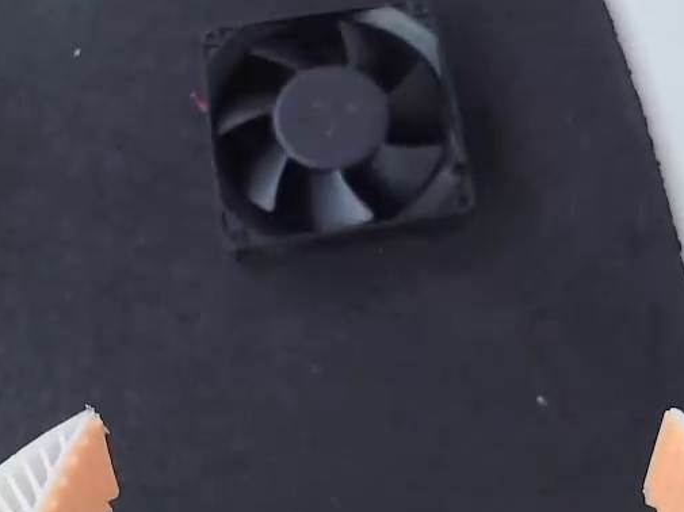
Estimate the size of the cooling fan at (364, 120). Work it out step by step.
Physical size ≈ 9.2 cm
Opposite edges: (213, 142), (456, 107)
Size in the image = √((456 − 213)² + (142 − 107)²) = 246 px
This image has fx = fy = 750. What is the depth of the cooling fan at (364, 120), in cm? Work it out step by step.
Depth = focal length × physical size / size in the image = 750 × 9.2 / 246 = 28.0 cm
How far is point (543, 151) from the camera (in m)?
0.305
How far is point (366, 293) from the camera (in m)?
0.293
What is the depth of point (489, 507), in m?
0.289
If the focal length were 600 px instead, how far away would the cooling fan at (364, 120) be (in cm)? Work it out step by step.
Depth = focal length × physical size / size in the image = 600 × 9.2 / 246 = 22.4 cm
